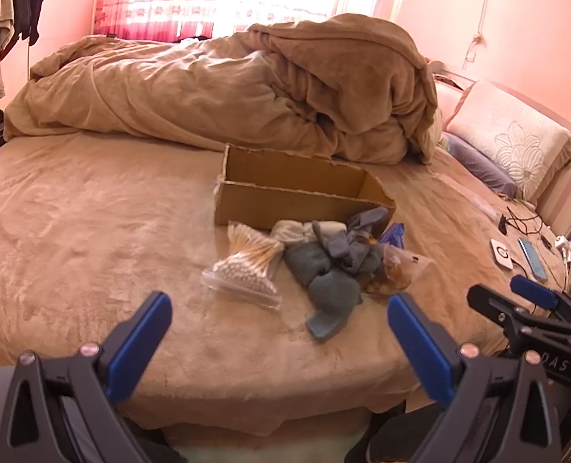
Q: Tell me how far it is between the surface at (129,35) and the surface at (368,57). In meters, please. No need to be exact. Just the number.
A: 2.80
Q: Could you estimate how far the surface at (118,35) is from the camera, in meters? No need to be exact. Just the number.
A: 1.71
Q: Distance of the surface at (285,250) from camera < 0.44 metres?
A: yes
Q: Do you think the surface at (484,297) or the surface at (422,333) is closer to the camera?
A: surface at (422,333)
Q: What's the 3D distance the surface at (390,178) to the surface at (484,297), in meters? No need to be exact. Just the number.
A: 0.55
Q: What's the range from the camera to the surface at (368,57), in meters? No need to be exact. Just the number.
A: 0.39
Q: Is the surface at (129,35) further back in the scene than the surface at (390,178)?
A: yes
Q: How far off is the surface at (422,333) from the surface at (285,250), in meters? No need to be exact. Just the number.
A: 0.24
